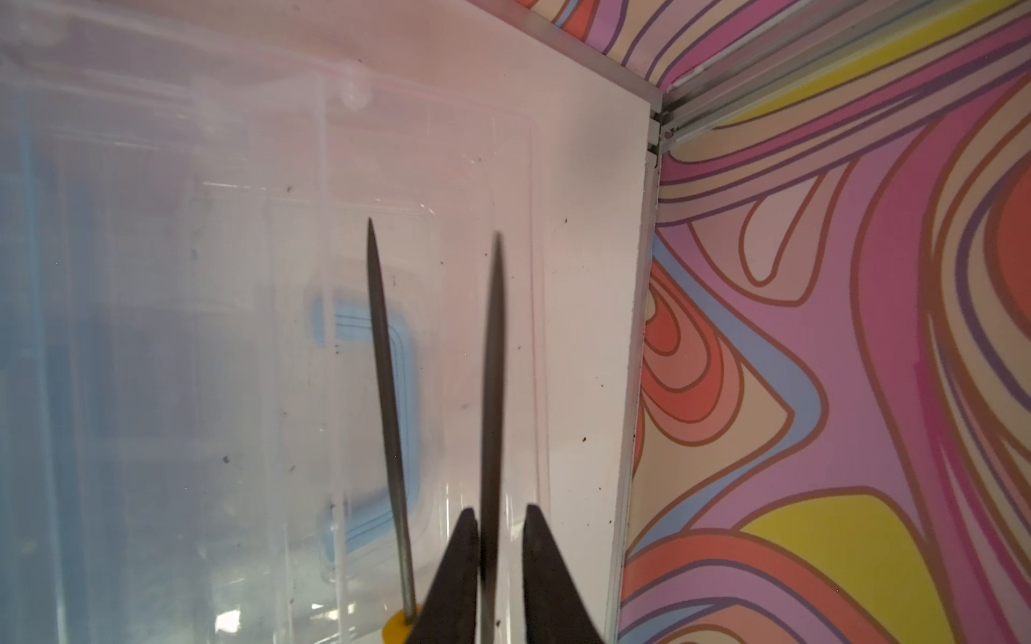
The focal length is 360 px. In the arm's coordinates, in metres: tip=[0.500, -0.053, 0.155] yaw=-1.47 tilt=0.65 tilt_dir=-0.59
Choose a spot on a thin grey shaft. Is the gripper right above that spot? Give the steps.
Thin grey shaft: pixel (377, 302)
Spot straight below the gripper: (390, 414)
Offset right in the image ≈ -0.008 m
Offset up in the image ≈ 0.064 m
Image right, in the arm's axes = (cos(yaw), sin(yaw)) = (cos(-1.47), sin(-1.47)) = (0.101, -0.995)
Image up, in the arm's axes = (-sin(yaw), cos(yaw)) = (0.995, 0.101)
Move = offset right × image right + offset up × image up = -0.008 × (0.101, -0.995) + 0.064 × (0.995, 0.101) = (0.063, 0.014) m
Target = tip + move = (0.500, -0.053) + (0.063, 0.014) = (0.563, -0.039) m
Distance to move = √(0.063² + 0.014²) = 0.065 m
Lined up (within 0.02 m)? 0.065 ≥ 0.02, so no
